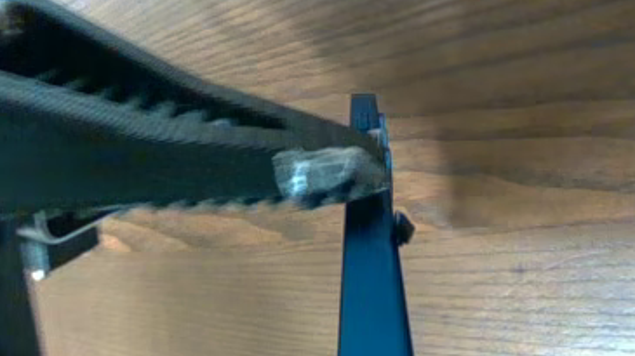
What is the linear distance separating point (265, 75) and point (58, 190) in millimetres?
245

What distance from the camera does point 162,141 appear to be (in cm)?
6.9

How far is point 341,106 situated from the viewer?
10.34 inches

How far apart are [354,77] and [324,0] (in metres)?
0.043

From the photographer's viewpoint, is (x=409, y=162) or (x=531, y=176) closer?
(x=531, y=176)

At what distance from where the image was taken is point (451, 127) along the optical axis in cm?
22.0

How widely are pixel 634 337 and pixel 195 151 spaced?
0.160 meters

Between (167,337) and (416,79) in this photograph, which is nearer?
(416,79)

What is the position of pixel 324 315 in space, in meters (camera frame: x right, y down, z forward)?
(0.004, 0.066, 0.265)

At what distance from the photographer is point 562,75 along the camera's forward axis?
189 millimetres

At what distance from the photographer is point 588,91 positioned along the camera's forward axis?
0.183m

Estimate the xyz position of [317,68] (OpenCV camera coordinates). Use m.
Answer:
(0.001, -0.051, 0.275)

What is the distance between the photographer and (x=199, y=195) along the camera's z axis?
7.2 centimetres

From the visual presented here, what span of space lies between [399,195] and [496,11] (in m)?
0.080

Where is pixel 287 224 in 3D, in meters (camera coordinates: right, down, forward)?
(-0.014, 0.024, 0.286)

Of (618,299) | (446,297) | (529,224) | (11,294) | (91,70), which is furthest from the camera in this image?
(446,297)

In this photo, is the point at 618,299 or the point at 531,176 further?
the point at 531,176

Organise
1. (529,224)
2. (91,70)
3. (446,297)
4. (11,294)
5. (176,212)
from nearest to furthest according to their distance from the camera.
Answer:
(91,70) → (11,294) → (529,224) → (446,297) → (176,212)

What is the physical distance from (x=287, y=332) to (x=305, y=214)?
62 millimetres

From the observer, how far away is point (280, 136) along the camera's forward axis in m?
0.082

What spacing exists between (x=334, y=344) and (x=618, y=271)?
13.4cm

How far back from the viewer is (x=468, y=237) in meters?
0.212

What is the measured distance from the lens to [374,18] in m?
0.251
